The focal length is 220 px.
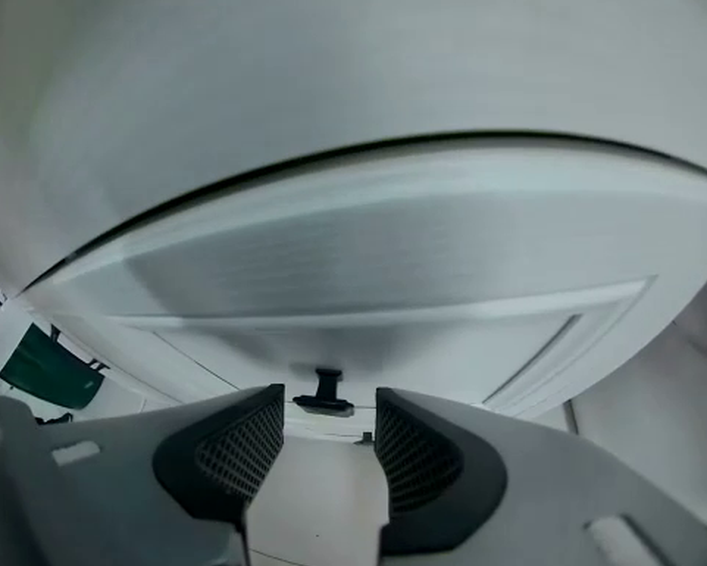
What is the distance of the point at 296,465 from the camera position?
1.605 feet

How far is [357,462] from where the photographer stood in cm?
48.4

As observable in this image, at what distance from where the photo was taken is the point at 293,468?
484 mm

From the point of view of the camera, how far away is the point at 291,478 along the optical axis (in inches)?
18.30

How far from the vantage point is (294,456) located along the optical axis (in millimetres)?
505

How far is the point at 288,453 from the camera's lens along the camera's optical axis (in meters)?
0.511

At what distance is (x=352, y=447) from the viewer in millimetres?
510

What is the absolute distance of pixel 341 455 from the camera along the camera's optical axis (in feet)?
1.639

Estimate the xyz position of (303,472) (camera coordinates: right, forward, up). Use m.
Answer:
(-0.124, 0.475, -0.509)

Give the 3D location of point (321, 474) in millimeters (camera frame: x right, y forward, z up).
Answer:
(-76, 470, -502)

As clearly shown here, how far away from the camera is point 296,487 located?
0.449 meters
